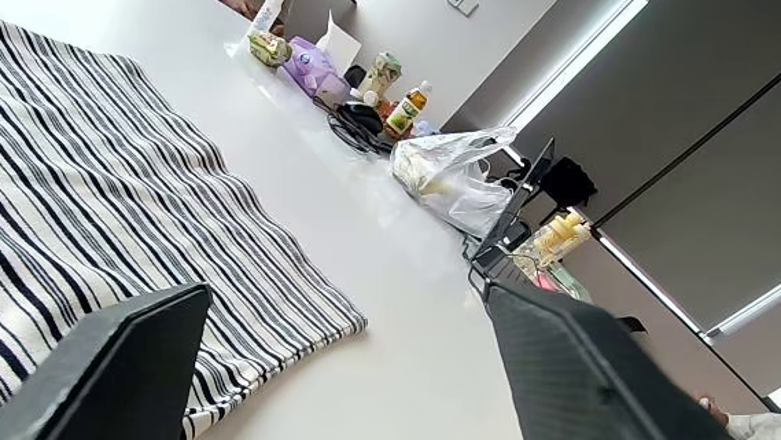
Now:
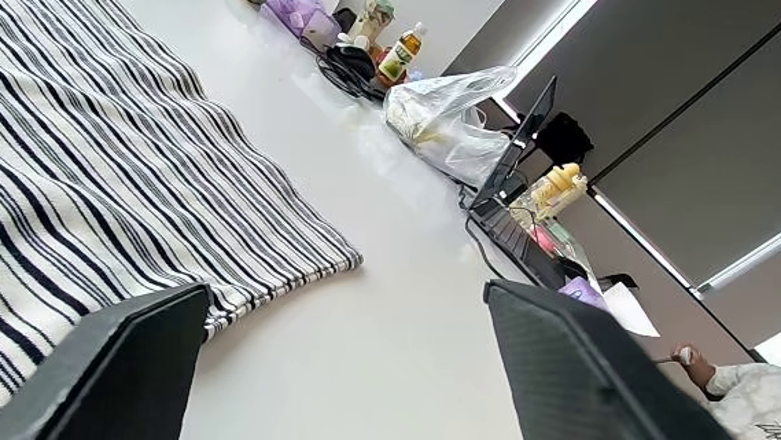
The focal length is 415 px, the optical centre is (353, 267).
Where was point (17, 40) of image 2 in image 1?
[64, 133]
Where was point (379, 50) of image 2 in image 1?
[387, 103]
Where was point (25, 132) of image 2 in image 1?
[71, 223]
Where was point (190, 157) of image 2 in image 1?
[212, 233]
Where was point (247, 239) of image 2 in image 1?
[261, 311]
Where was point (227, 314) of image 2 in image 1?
[241, 390]
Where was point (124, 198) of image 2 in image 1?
[153, 280]
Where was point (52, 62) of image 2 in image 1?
[94, 151]
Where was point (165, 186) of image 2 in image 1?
[189, 264]
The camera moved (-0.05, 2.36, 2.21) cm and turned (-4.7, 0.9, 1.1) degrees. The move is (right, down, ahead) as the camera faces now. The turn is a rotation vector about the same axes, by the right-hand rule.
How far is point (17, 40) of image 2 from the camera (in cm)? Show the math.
Match in image 1: (64, 133)
Lens distortion: small
Corrected for the turn = (64, 133) rotated by (4.7, -0.9, -1.1) degrees = (42, 98)
Shift in y = 98 − 40 = 58 px
Pixels from centre = 98 − 267 = -169 px
Depth = (focal length × move down − pixels from centre × move ahead) / shift = (415 × 2.36 − (-169) × 2.21) / 58 = (979.4 − (-373.49)) / 58 = 1352.89 / 58 = 23.3 cm
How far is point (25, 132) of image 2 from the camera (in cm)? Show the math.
Match in image 1: (71, 223)
Lens distortion: small
Corrected for the turn = (71, 223) rotated by (4.7, -0.9, -1.1) degrees = (57, 193)
Shift in y = 193 − 132 = 61 px
Pixels from centre = 193 − 267 = -74 px
Depth = (focal length × move down − pixels from centre × move ahead) / shift = (415 × 2.36 − (-74) × 2.21) / 61 = (979.4 − (-163.54)) / 61 = 1142.94 / 61 = 18.7 cm
